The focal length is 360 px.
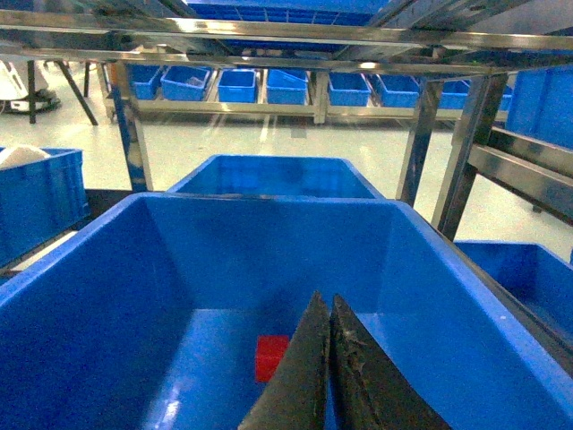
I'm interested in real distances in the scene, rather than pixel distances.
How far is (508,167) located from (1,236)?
3.002ft

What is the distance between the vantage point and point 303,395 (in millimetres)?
65

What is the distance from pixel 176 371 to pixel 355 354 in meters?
0.394

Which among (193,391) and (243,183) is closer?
(193,391)

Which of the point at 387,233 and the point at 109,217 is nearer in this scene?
the point at 109,217

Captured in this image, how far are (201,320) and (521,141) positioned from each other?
66.0cm

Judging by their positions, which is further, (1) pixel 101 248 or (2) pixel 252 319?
(2) pixel 252 319

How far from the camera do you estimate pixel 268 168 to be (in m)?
0.873

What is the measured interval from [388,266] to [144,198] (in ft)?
1.065

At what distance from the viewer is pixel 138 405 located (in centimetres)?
36.9

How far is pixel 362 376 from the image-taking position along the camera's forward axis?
2.76 inches

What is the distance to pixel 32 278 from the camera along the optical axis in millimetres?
265

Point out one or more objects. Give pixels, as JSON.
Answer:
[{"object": "block", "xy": [270, 357]}, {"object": "bin", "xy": [269, 203]}]

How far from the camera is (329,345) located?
0.286 ft

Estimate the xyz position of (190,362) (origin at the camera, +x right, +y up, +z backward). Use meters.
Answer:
(-0.123, -0.163, -0.425)

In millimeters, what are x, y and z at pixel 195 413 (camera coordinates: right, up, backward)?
(-100, -192, -364)

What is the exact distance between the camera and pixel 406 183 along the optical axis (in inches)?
34.65

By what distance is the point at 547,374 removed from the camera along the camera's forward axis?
195 mm
